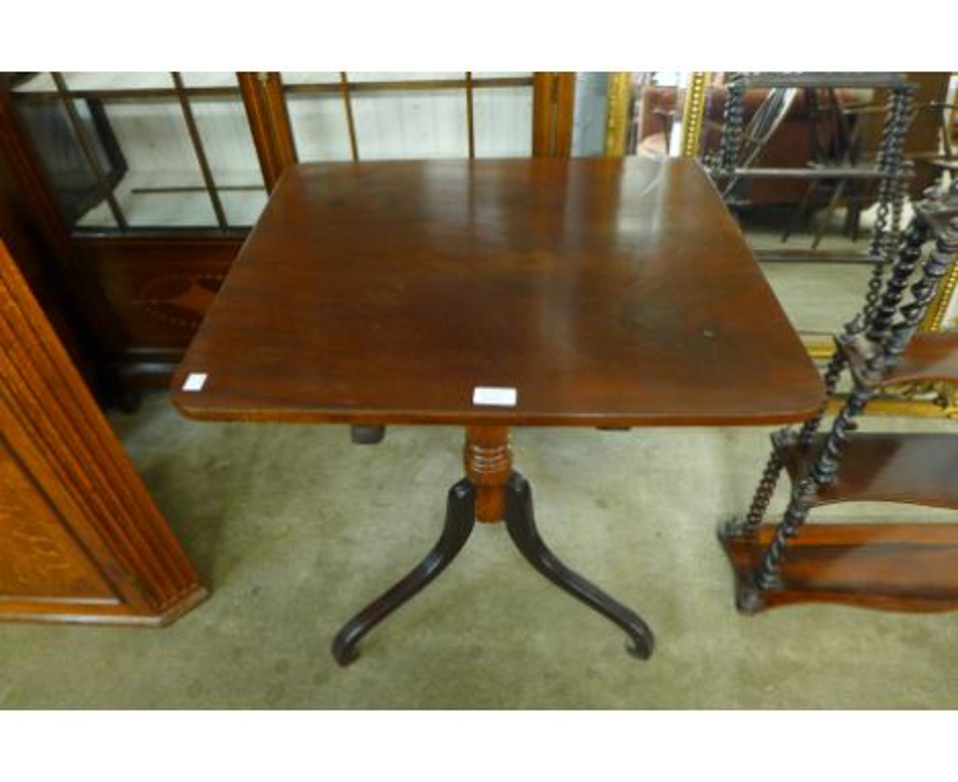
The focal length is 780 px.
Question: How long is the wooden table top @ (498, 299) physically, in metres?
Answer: 0.705 m or so.

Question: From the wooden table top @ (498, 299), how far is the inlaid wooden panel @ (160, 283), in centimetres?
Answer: Looks like 98.3 cm.

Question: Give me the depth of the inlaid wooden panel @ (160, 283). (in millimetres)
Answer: The inlaid wooden panel @ (160, 283) sits about 1665 mm away.

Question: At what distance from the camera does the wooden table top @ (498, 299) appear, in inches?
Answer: The depth is 38.9 in.

